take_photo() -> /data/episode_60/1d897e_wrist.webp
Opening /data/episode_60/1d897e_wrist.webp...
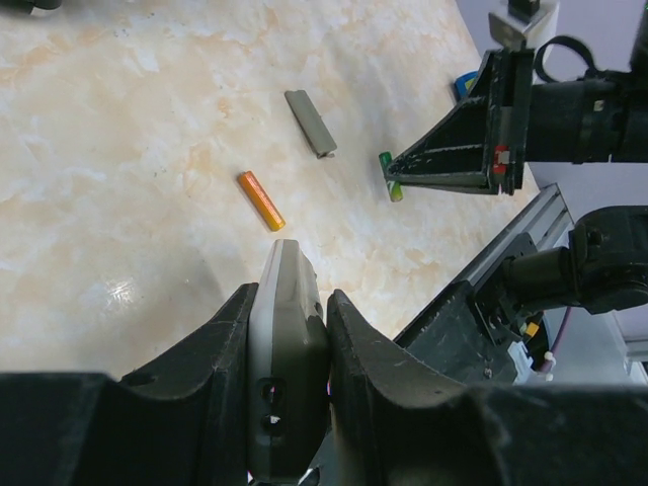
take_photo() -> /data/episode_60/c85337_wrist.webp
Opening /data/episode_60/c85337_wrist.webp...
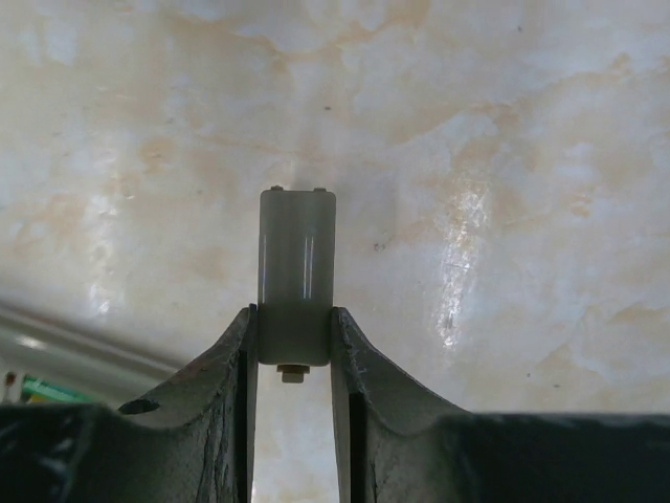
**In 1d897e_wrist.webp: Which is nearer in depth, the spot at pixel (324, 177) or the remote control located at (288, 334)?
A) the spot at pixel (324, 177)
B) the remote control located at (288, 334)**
B)

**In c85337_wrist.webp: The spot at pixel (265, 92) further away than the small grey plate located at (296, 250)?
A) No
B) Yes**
B)

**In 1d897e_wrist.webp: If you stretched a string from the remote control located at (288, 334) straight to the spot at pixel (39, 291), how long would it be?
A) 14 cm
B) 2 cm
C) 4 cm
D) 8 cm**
A)

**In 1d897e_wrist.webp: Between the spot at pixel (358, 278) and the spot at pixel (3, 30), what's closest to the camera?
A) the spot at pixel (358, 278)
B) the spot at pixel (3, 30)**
B)

